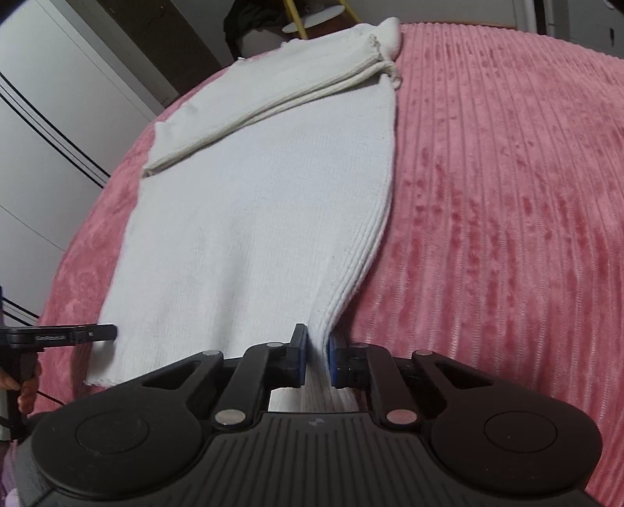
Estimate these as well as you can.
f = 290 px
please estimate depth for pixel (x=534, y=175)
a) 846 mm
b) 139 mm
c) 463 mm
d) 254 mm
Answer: b)
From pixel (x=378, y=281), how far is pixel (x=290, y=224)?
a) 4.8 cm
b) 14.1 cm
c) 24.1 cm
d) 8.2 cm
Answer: d)
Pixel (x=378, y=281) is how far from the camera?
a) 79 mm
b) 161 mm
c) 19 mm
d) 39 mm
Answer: b)
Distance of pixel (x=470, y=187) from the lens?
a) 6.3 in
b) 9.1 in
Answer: a)
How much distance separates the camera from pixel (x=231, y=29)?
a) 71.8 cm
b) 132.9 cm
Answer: b)
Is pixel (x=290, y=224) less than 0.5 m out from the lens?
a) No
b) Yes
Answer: b)
